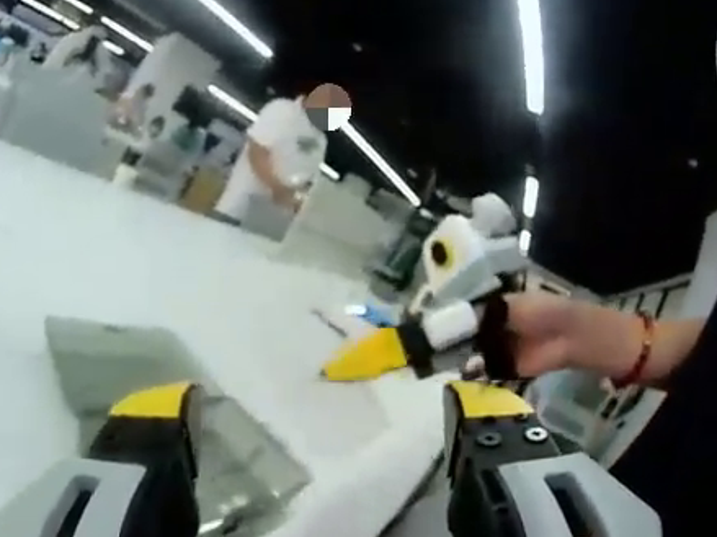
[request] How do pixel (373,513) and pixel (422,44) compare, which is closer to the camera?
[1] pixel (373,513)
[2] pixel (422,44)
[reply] [1] pixel (373,513)
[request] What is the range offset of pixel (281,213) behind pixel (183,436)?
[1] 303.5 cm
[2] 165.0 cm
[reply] [2] 165.0 cm
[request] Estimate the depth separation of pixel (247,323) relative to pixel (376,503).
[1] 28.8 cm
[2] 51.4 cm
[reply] [1] 28.8 cm
